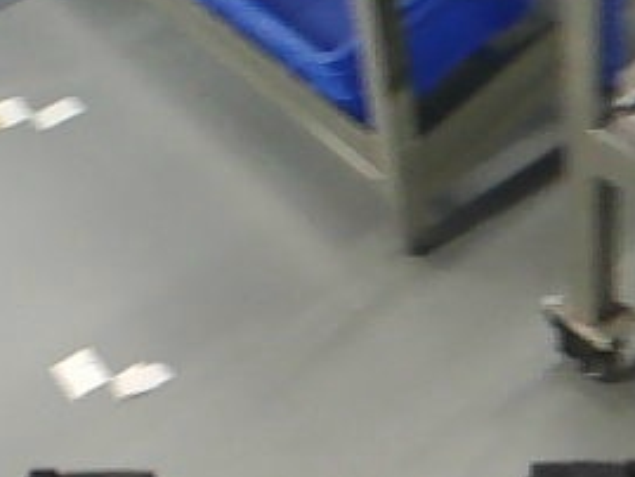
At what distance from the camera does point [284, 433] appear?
1.3 m.
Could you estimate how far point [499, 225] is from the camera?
1.5 m.
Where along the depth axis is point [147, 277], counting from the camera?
1.5 m.
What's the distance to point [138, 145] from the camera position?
1.7 m.
